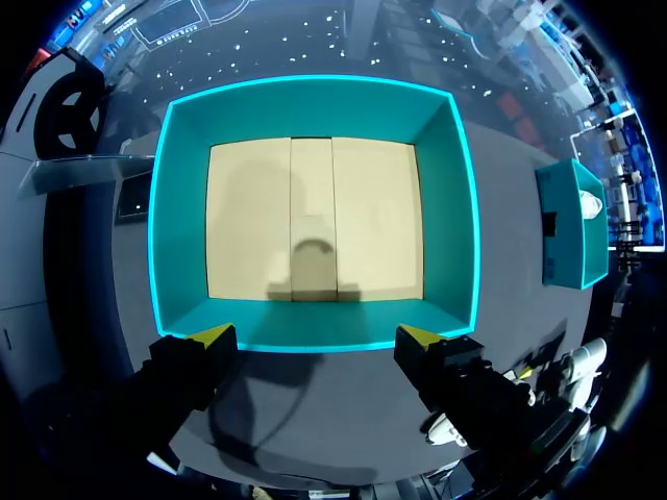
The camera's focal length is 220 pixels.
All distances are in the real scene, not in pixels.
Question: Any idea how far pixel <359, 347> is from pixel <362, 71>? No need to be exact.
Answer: 48cm.

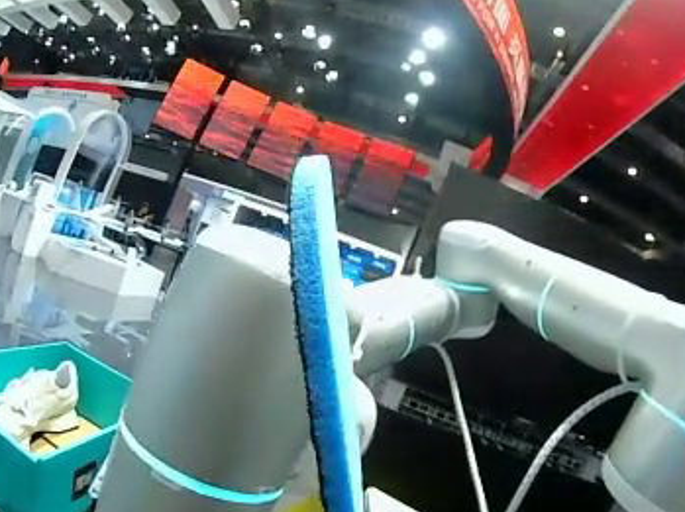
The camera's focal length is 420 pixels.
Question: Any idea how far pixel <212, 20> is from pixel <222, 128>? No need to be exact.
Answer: 201cm.

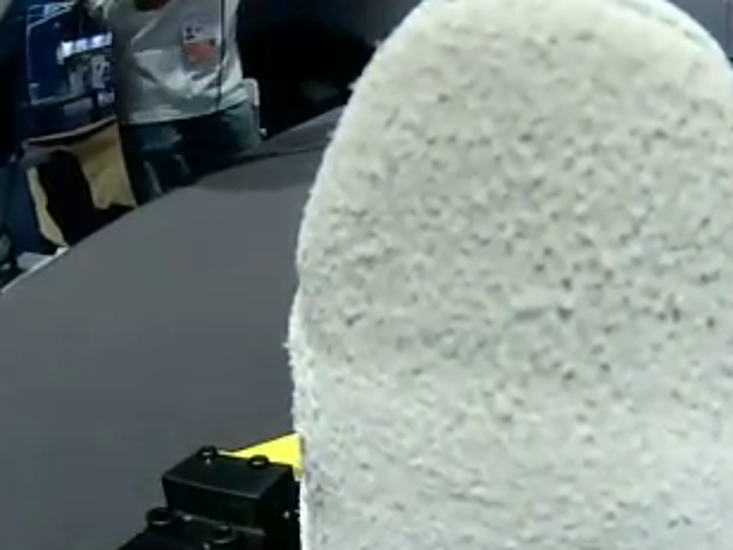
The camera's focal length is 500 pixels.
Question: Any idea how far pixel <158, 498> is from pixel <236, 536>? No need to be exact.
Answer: 10cm.

